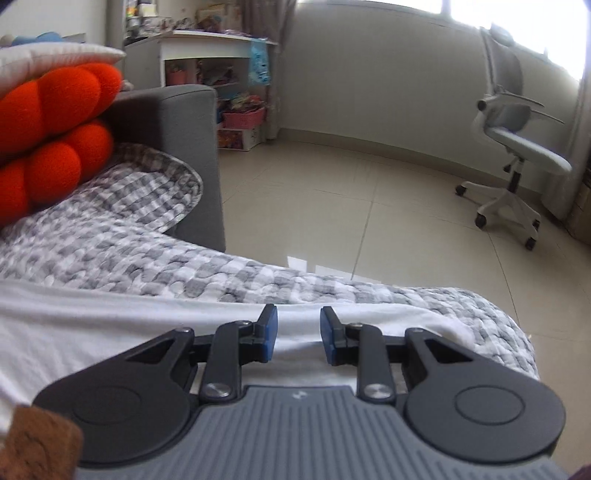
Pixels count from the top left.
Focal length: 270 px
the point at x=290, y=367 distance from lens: 15.6 cm
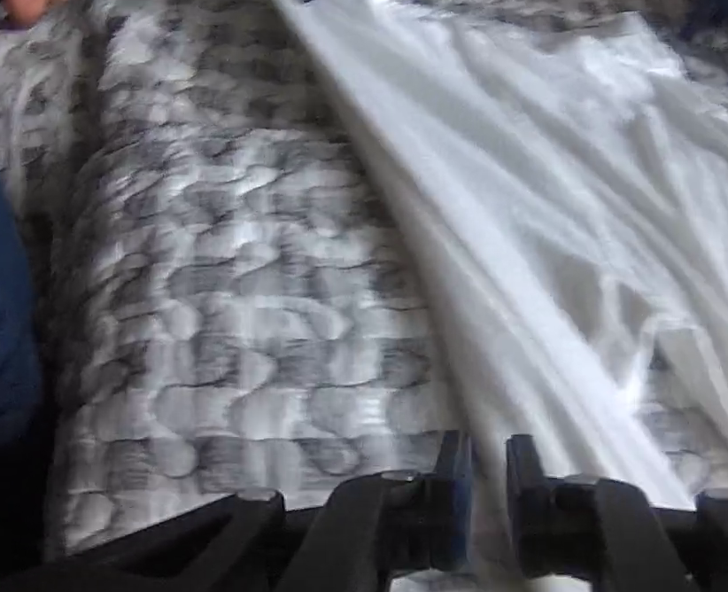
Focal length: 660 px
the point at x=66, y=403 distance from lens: 21.8 cm
